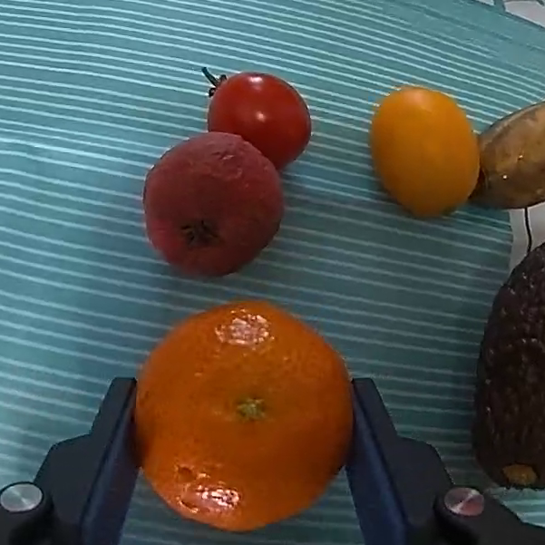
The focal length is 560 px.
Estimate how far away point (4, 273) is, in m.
0.14
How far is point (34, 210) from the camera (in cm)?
14.5
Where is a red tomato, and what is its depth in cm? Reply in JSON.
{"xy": [255, 107], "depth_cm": 14.0}
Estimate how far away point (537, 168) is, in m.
0.15
